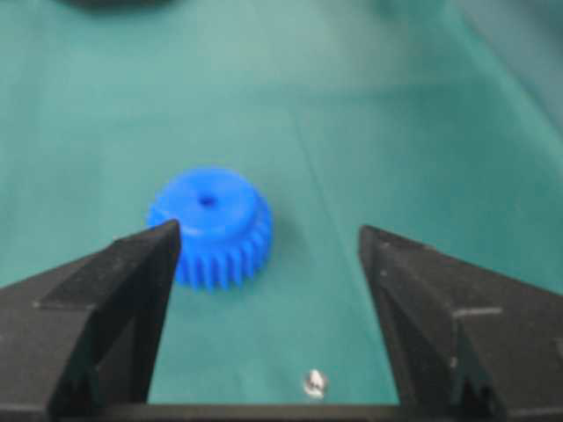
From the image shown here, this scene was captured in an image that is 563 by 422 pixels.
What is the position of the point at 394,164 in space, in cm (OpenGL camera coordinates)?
(9.2, 4.3, -45.1)

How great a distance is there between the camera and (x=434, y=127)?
19.07 inches

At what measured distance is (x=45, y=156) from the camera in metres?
0.447

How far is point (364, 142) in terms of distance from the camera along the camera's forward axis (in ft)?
1.538

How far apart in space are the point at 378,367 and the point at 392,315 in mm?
201

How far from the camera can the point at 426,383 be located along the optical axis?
0.389 ft

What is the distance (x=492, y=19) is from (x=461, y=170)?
0.228 meters

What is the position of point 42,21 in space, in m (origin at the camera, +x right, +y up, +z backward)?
(-0.241, 0.203, -0.586)

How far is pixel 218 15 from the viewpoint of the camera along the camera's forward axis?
604 millimetres

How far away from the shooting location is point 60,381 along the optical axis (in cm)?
8.0

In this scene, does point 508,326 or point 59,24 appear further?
point 59,24

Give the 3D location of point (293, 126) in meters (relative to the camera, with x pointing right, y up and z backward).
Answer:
(0.013, 0.079, -0.481)

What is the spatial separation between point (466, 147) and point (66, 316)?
428 mm

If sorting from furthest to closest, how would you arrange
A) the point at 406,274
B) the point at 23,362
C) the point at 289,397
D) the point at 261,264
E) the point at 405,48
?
1. the point at 405,48
2. the point at 261,264
3. the point at 289,397
4. the point at 406,274
5. the point at 23,362

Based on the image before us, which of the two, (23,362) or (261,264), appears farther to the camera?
(261,264)

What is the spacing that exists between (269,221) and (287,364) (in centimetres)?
9.4

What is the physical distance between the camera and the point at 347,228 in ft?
1.323

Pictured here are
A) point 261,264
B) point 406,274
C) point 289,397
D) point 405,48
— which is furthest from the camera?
point 405,48

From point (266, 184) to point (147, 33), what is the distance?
247 millimetres

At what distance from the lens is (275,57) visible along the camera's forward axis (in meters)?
0.553

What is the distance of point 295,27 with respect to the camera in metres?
0.591

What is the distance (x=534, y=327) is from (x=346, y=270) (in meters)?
0.288

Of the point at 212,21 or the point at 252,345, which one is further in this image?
the point at 212,21
